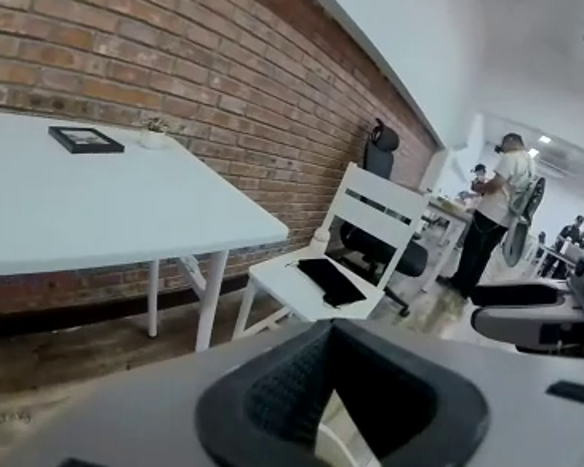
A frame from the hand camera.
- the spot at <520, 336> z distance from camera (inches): 5.6
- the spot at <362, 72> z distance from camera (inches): 43.2
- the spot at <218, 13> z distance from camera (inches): 21.8
